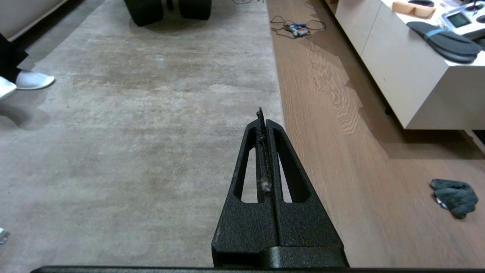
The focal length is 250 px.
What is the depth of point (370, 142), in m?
1.104
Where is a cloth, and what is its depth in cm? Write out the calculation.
Pixel: (454, 197)
Endpoints: (443, 207), (463, 182)
Span in pixels = √((463 - 443)² + (207 - 182)²) = 32 px
True span ≈ 11.5 cm
Depth = focal length · true span / span in pixels = 250 · 11.5 / 32 = 89.8 cm
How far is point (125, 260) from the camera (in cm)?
70.7
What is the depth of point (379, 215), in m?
0.869
